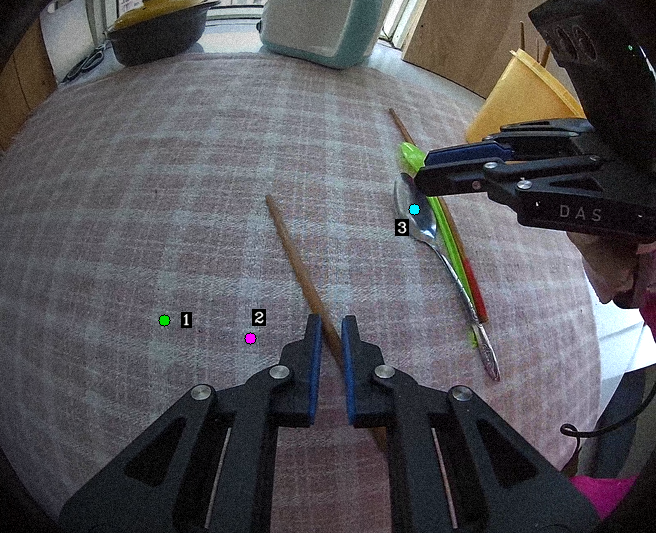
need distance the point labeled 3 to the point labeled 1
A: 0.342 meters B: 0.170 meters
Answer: B
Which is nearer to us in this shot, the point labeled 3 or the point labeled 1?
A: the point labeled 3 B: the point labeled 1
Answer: B
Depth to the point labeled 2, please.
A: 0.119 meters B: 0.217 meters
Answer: A
